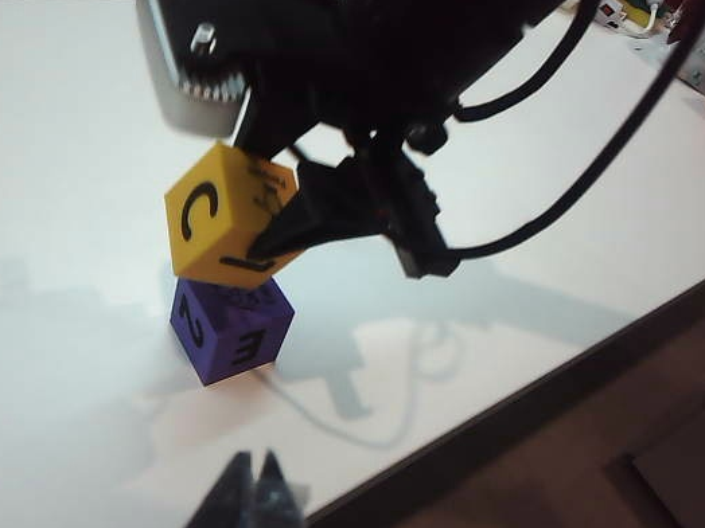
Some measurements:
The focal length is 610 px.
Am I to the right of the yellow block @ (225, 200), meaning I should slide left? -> yes
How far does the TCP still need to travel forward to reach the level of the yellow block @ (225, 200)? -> Around 192 mm forward.
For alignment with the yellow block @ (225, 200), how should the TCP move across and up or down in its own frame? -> It's 35 mm left and 46 mm down.
